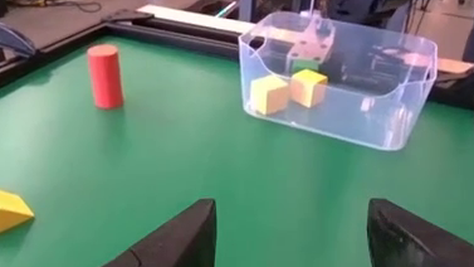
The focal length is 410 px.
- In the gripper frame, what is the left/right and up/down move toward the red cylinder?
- 168 millimetres to the left, 3 millimetres up
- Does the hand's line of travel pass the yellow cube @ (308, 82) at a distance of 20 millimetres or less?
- no
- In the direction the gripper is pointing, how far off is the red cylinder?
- 319 millimetres
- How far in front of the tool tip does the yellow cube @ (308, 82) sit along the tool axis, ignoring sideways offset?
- 298 millimetres
